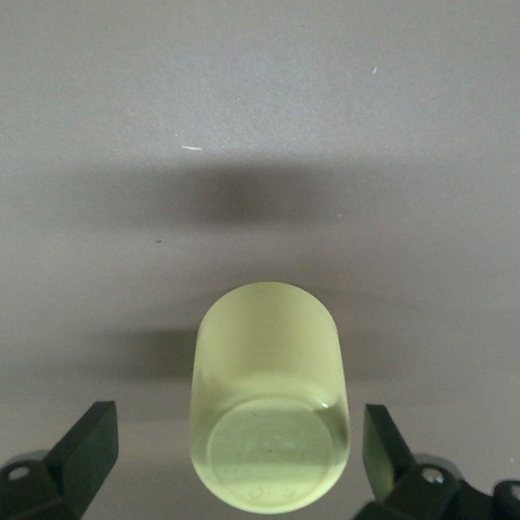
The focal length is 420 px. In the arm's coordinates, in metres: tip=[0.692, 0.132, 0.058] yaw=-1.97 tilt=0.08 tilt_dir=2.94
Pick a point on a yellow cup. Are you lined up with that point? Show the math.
Yellow cup: pixel (268, 403)
Where the gripper would land: (244, 414)
Offset right in the picture ≈ 0.009 m
Offset up in the picture ≈ 0.018 m
Picture right, in the arm's axes = (cos(yaw), sin(yaw)) = (cos(-1.97), sin(-1.97)) = (-0.389, -0.921)
Picture up, in the arm's axes = (-sin(yaw), cos(yaw)) = (0.921, -0.389)
Move = offset right × picture right + offset up × picture up = 0.009 × (-0.389, -0.921) + 0.018 × (0.921, -0.389) = (0.013, -0.015) m
New position = tip + move = (0.692, 0.132) + (0.013, -0.015) = (0.705, 0.117) m
Distance to move = √(0.013² + (-0.015)²) = 0.01985 m
Lined up (within 0.02 m)? 0.01985 < 0.02, so yes
